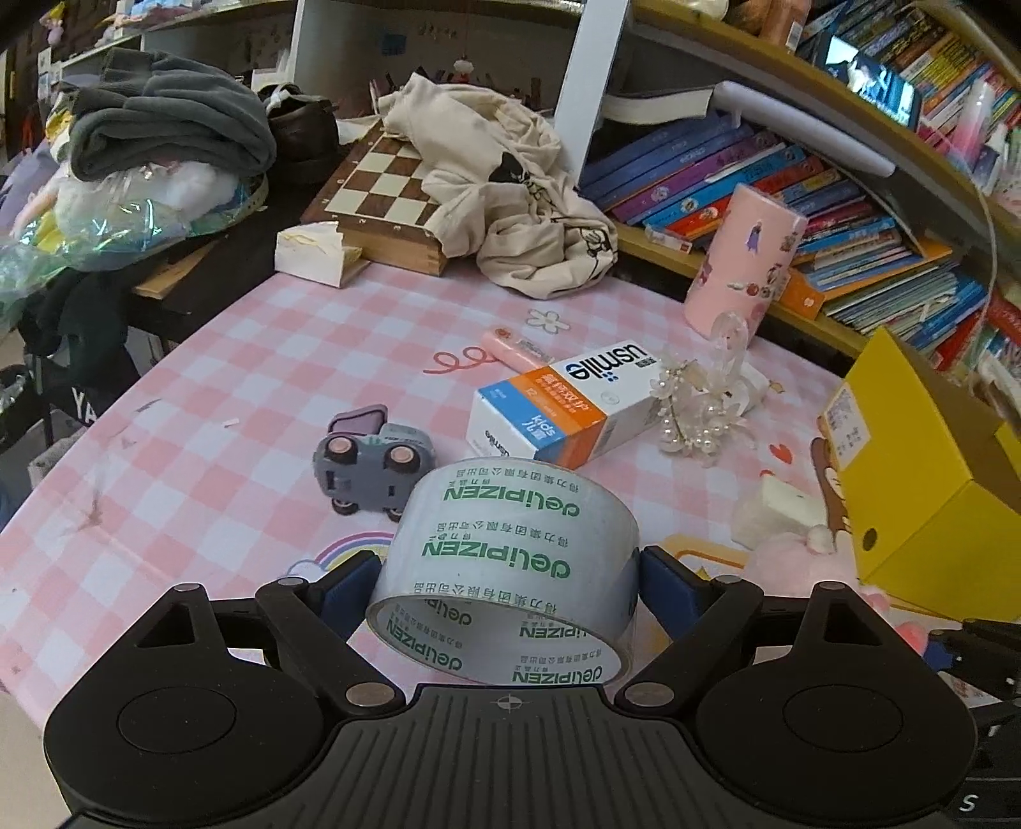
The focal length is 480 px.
Query: For the longest reach from an image edge to the pink plush toy seen at (785, 565), should the arm enter from the right or left edge?
Result: left
Query: Could the gripper sweep through the whole right half of the photo and hit the part of the yellow box seen at (916, 505)?
Result: yes
Query: Hit the pink plush toy seen at (785, 565) sideways toward the nearest side edge of the frame. Which way is that, left or right?
Result: right
